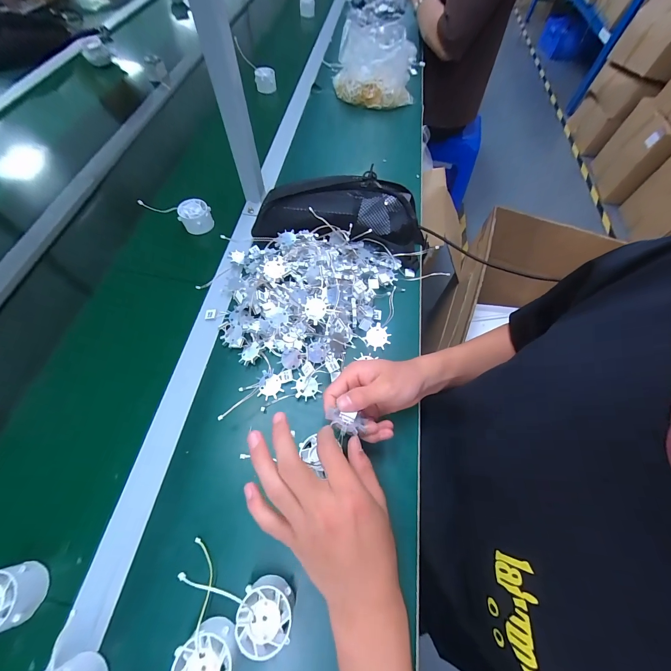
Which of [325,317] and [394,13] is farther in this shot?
[394,13]

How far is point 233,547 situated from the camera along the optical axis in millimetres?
312

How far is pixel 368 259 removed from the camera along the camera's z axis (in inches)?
19.27

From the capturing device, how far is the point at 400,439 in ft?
1.19

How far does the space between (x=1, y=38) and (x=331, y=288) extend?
1115 mm

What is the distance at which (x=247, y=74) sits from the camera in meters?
0.71

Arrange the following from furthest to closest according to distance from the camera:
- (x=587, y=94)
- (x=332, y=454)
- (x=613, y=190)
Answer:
1. (x=587, y=94)
2. (x=613, y=190)
3. (x=332, y=454)

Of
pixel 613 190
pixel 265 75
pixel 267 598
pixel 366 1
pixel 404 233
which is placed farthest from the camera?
pixel 613 190

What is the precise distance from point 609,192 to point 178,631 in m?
2.39

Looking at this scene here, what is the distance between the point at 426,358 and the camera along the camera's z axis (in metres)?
0.35

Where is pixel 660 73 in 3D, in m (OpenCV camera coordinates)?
(1.778, -1.436, 1.588)

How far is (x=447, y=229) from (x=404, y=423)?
58.69 inches

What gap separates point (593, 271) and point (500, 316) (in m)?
0.79

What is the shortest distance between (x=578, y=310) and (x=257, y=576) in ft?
1.33

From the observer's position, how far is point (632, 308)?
0.20m

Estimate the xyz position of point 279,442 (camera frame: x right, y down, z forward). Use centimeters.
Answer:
(-4.6, 8.7, 23.7)

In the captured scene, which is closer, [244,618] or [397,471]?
[244,618]

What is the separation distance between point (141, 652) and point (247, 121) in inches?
25.71

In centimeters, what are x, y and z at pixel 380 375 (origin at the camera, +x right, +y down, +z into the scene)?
(4.8, 4.2, 30.6)

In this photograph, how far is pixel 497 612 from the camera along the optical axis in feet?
0.69

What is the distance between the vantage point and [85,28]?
0.93 m

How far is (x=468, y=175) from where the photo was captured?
1.40 meters
